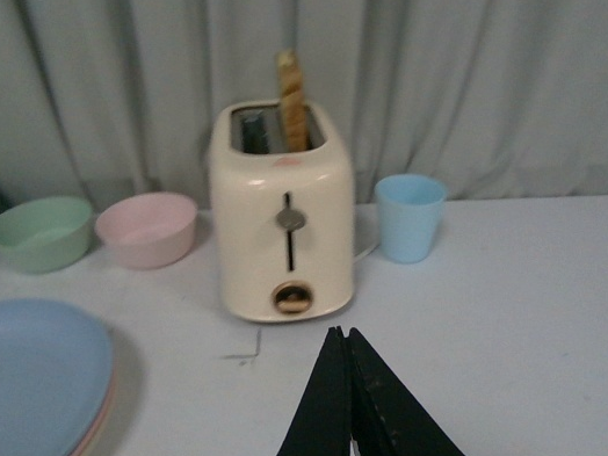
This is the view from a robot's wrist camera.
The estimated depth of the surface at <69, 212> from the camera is 591 mm.
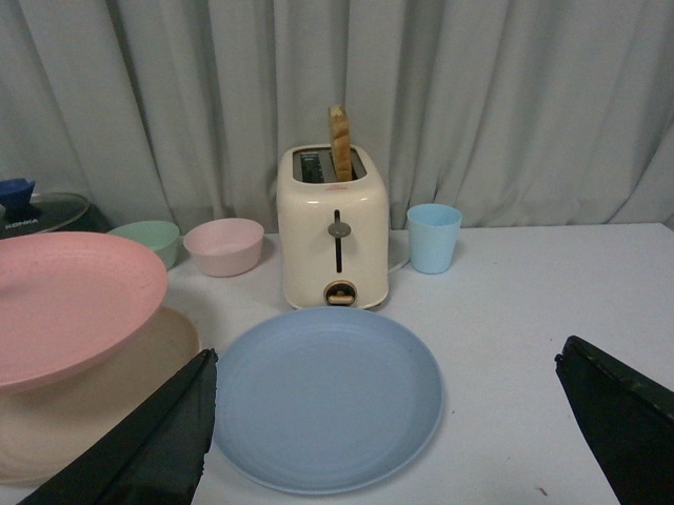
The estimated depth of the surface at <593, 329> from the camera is 504 mm.
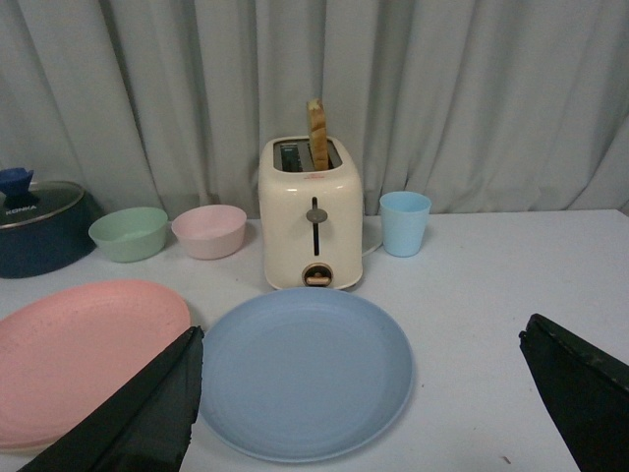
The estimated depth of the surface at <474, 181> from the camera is 697 mm.
